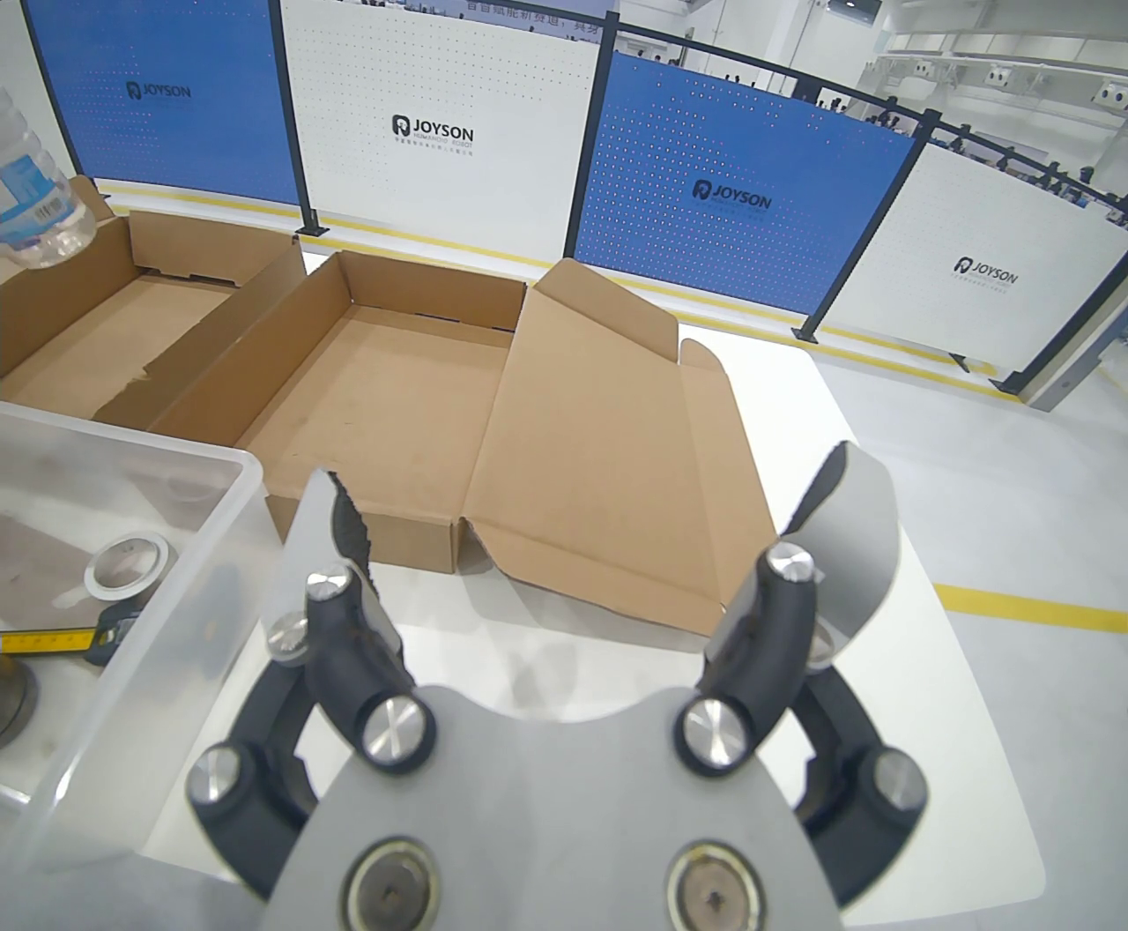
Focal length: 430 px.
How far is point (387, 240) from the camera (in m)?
2.363
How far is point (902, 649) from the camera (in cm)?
31.7
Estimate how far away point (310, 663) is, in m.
0.070
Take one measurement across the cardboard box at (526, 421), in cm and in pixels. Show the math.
Physical size: about 48.6 cm
Endpoints: (214, 352), (755, 473)
Apparent size = sqrt((755 - 214)^2 + (473 - 352)^2) = 554 px
